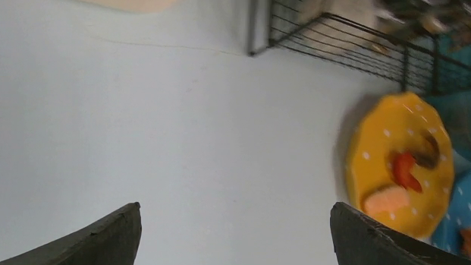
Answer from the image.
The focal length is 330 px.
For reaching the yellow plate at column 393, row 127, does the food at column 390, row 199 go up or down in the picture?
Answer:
up
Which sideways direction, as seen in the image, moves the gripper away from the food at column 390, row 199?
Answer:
left
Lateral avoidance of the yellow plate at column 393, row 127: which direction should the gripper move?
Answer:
left
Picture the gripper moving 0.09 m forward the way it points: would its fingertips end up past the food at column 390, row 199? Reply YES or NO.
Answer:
NO
